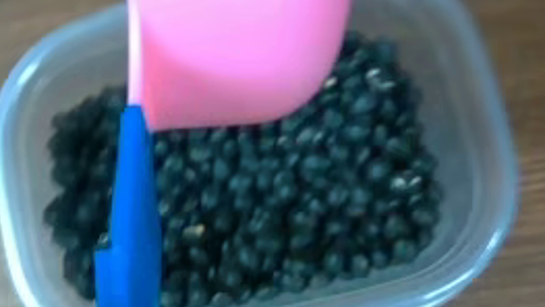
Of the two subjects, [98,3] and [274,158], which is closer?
[274,158]

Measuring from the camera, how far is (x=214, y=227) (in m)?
0.26

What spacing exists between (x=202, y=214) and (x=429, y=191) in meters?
0.08

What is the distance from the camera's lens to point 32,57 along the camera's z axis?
22.0cm

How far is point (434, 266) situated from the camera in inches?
8.45

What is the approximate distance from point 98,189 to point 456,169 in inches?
4.90

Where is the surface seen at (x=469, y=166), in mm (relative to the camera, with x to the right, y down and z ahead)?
(58, 4, 220)

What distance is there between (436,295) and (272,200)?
0.241 feet

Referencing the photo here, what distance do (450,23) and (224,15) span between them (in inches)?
5.08

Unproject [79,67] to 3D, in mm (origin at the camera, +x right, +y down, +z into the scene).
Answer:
(-69, -31, 233)

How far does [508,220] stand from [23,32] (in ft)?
0.72

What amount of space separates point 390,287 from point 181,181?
3.59 inches

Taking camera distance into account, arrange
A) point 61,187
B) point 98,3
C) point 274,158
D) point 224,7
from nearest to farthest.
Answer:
point 224,7, point 61,187, point 274,158, point 98,3

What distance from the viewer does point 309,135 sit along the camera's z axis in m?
0.26

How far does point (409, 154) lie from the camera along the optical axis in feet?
0.83

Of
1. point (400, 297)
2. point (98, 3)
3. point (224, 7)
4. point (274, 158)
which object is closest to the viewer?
point (224, 7)

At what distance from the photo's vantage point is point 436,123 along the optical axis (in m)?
0.25

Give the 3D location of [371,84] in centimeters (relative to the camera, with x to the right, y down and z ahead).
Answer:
(3.4, -2.5, 25.6)

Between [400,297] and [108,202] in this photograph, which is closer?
[400,297]

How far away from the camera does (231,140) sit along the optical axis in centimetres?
26.9

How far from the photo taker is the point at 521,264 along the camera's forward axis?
28.0 centimetres

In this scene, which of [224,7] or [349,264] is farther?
[349,264]

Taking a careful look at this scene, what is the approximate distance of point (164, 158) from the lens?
266mm
